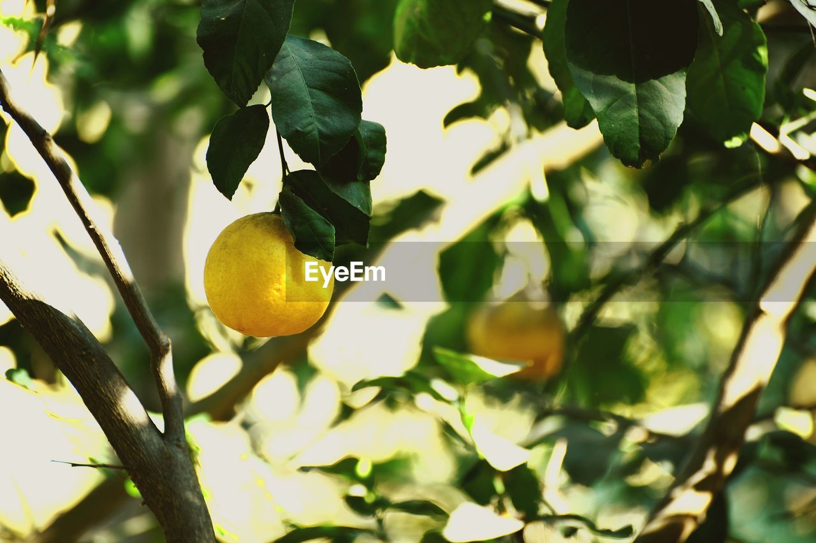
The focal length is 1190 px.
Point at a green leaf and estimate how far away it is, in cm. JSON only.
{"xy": [313, 98], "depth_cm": 65.6}
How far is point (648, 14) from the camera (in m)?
0.652
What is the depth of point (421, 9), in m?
0.817
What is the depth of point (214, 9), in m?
0.649
